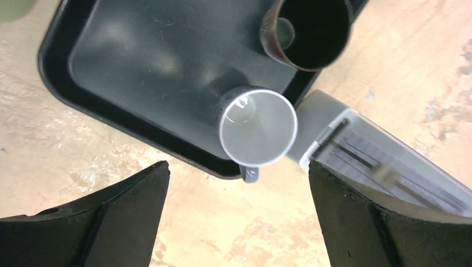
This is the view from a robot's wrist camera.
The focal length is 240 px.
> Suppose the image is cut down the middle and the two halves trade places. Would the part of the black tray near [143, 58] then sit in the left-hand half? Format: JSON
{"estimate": "no"}
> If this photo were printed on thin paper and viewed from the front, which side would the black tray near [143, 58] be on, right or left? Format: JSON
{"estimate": "left"}
